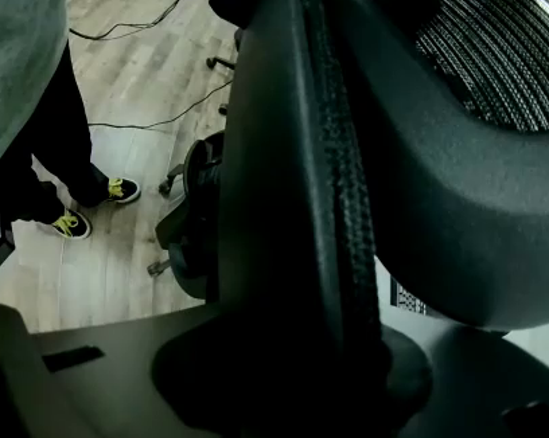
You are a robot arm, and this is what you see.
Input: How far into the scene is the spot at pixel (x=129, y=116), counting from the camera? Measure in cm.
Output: Somewhere near 85.5 centimeters.
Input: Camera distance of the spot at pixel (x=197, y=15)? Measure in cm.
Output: 111.4 centimeters or so.
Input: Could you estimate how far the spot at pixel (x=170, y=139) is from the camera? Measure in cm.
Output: About 97.8 centimeters.
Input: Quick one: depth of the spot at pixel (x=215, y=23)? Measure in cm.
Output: I'd estimate 120.8 centimeters.
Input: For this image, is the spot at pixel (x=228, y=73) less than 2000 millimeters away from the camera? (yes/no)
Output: yes
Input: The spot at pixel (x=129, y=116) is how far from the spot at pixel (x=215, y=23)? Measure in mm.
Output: Estimated: 1168 millimeters.
